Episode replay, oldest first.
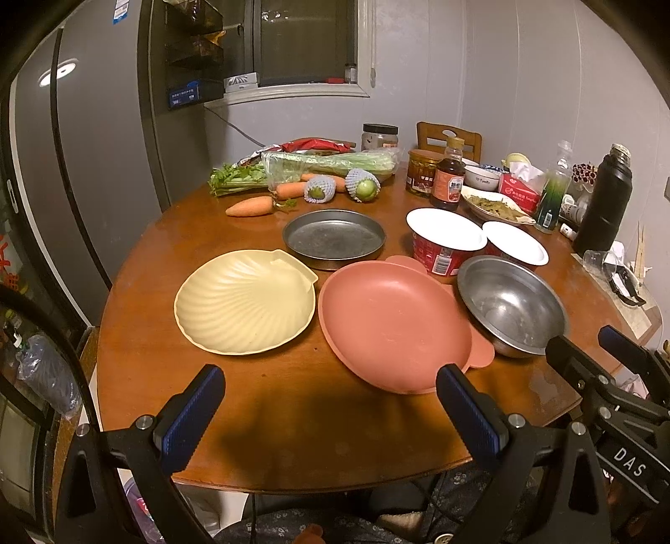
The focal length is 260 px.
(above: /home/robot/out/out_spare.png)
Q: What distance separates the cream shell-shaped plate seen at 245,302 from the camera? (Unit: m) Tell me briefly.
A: Depth: 0.257 metres.
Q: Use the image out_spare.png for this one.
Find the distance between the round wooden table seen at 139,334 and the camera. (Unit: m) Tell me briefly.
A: Looks like 0.221 metres.
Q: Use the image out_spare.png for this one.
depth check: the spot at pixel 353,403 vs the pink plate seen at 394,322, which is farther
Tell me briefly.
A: The pink plate seen at 394,322 is further.
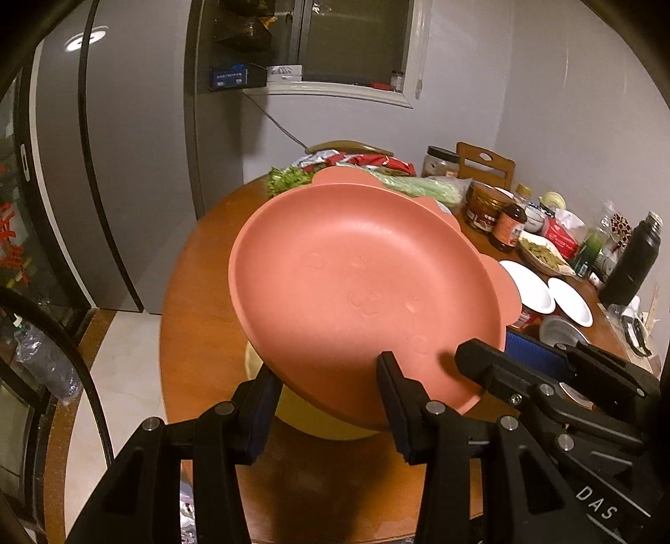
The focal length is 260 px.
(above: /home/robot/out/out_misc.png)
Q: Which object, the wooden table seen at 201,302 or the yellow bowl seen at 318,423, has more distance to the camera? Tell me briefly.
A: The wooden table.
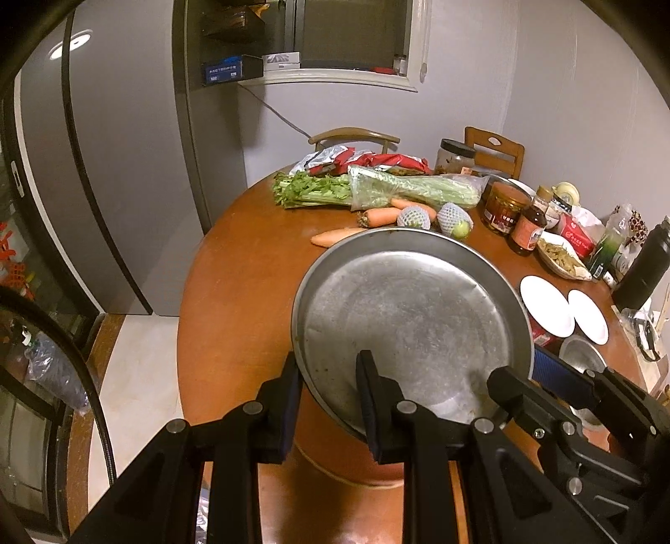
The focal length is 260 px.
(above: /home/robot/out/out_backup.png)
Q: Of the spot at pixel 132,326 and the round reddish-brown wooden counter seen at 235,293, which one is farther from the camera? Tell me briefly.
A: The spot at pixel 132,326 sits farther back.
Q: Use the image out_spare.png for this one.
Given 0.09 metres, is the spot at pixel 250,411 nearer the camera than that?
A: no
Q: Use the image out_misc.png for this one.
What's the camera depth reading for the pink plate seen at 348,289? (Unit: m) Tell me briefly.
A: I'd estimate 0.146 metres.
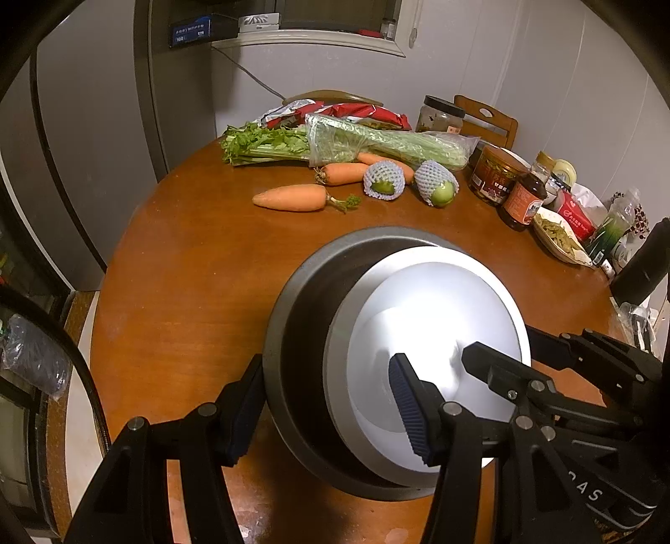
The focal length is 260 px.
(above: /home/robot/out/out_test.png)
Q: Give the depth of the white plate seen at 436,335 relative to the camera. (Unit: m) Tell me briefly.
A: Approximately 0.145 metres.
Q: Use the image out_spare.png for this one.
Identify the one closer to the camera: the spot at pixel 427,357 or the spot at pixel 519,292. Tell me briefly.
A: The spot at pixel 427,357 is closest.
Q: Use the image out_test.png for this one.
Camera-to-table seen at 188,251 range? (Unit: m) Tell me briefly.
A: Depth: 0.244 metres.
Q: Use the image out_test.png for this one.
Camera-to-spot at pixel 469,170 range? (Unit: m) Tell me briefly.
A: 0.487 metres or so.
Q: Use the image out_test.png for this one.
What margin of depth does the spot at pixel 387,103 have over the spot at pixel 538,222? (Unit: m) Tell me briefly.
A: That's about 0.715 metres.
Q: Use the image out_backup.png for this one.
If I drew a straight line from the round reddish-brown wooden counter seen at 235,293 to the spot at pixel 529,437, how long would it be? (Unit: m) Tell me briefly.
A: Looks like 0.404 metres.
